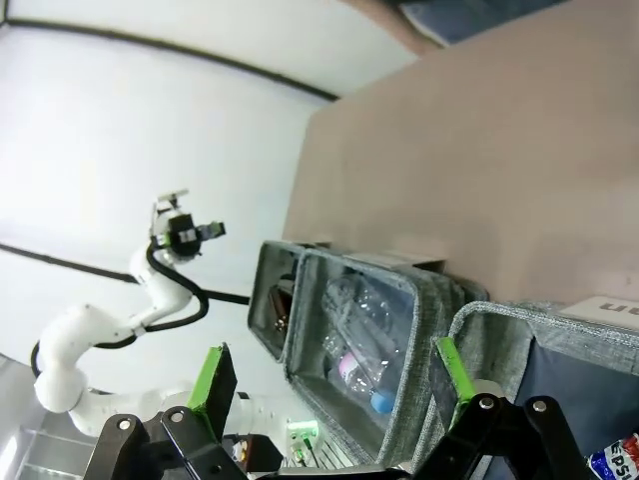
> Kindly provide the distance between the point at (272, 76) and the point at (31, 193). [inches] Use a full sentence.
The point at (272, 76) and the point at (31, 193) sit about 48.3 inches from each other.
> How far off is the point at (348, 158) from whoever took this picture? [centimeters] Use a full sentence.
Measured from the camera, the point at (348, 158) is 73.4 centimeters away.
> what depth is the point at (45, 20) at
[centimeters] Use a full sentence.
The estimated depth of the point at (45, 20) from the camera is 115.1 centimeters.
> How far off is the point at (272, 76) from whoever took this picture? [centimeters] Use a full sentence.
The point at (272, 76) is at a depth of 161.9 centimeters.
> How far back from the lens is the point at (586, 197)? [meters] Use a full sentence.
Measured from the camera, the point at (586, 197) is 0.266 meters away.
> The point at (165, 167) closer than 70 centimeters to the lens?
No.
